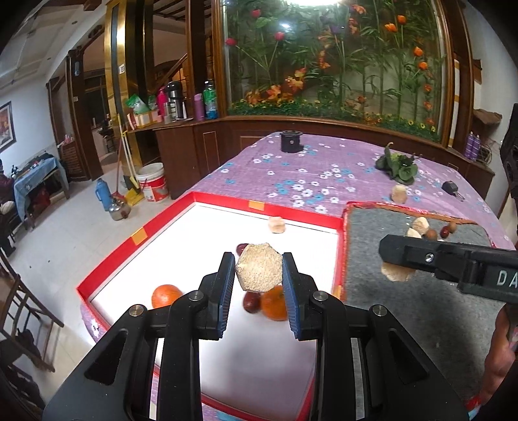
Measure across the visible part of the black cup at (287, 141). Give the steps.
Real size ≈ 6.0 cm
Endpoints: (280, 142), (300, 141)
Size in the image = sqrt((300 - 280)^2 + (142 - 141)^2) = 20 px
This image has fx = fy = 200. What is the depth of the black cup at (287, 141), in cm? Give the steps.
Distance from the camera = focal length * real size / size in the image = 200 * 6.0 / 20 = 60.0 cm
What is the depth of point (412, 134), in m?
1.076
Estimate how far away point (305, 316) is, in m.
0.070
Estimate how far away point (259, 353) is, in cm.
14.2
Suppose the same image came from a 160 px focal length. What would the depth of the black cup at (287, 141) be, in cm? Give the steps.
Distance from the camera = focal length * real size / size in the image = 160 * 6.0 / 20 = 48.0 cm
